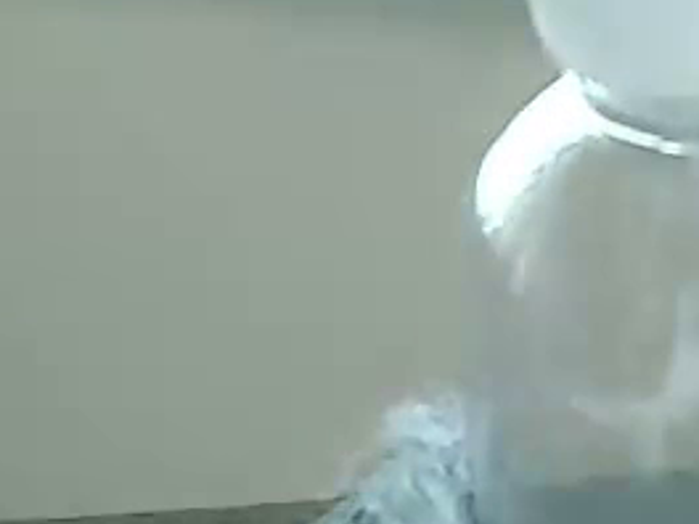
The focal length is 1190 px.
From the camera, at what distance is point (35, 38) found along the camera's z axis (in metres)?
0.435

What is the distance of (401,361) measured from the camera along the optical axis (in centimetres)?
49.8

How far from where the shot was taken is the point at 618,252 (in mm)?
97

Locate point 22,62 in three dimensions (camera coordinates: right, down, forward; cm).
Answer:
(-11.0, -6.9, 43.6)

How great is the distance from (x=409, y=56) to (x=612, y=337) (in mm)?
375

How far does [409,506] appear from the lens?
0.388 feet

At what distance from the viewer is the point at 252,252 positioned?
0.473 meters

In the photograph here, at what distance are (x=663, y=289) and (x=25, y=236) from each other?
0.384m

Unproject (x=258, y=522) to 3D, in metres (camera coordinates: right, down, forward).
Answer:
(-0.038, 0.112, 0.525)

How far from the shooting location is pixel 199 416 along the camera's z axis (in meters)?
0.484

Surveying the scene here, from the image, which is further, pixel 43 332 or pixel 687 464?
pixel 43 332

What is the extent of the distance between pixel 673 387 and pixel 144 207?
0.376 meters

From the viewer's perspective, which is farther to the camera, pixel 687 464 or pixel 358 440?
pixel 358 440

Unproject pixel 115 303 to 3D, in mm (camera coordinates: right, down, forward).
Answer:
(-86, 15, 466)

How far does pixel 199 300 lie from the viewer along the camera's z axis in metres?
0.473

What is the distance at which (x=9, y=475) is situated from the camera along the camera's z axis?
18.56 inches

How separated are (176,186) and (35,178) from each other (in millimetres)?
48

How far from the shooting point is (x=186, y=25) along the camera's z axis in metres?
0.444

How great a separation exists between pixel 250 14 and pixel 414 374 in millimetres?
160

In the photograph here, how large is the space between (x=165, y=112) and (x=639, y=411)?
0.369m
